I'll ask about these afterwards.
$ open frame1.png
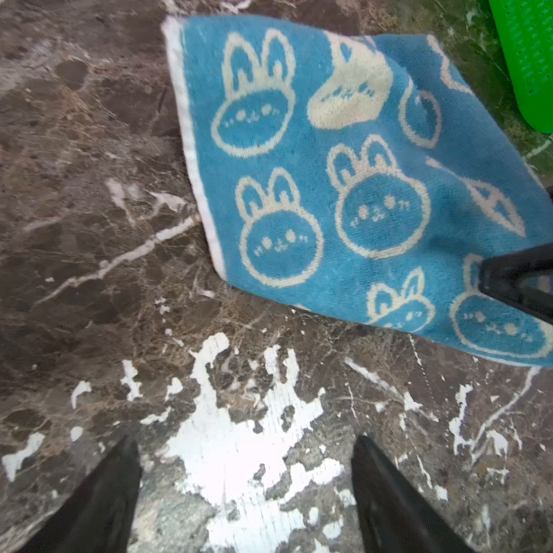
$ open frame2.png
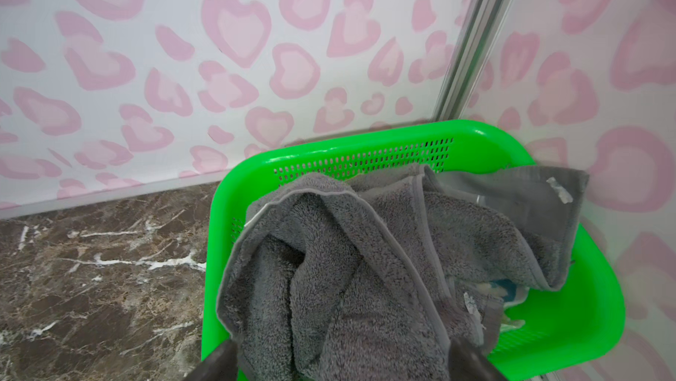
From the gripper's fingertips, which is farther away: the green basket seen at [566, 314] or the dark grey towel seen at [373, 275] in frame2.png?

The green basket.

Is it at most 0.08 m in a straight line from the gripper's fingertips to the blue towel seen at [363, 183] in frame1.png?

No.

